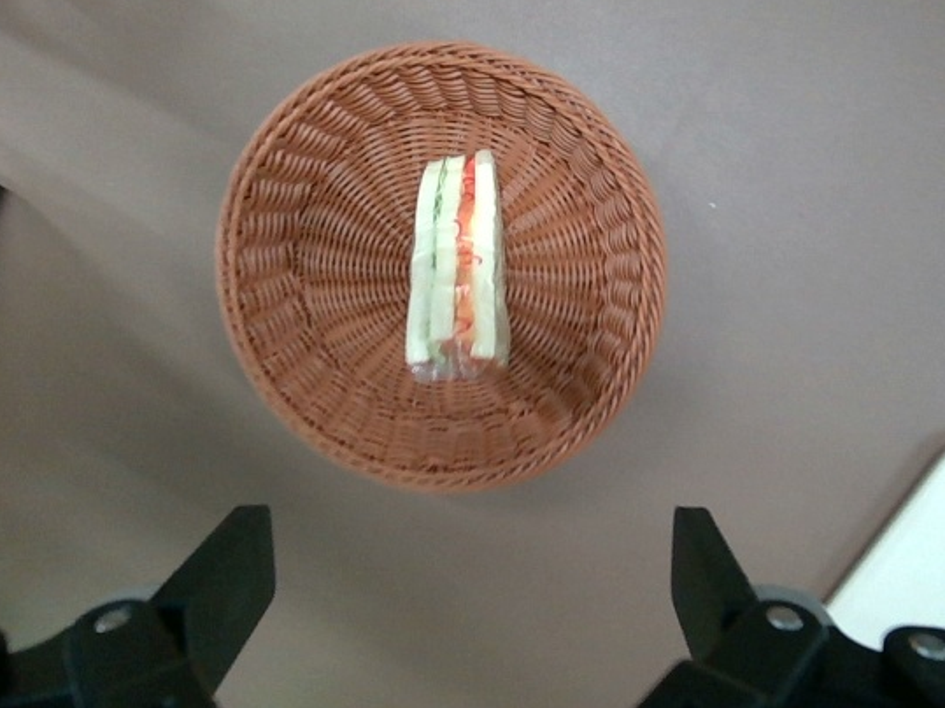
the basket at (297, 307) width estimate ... 11.4 inches
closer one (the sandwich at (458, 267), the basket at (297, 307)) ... the sandwich
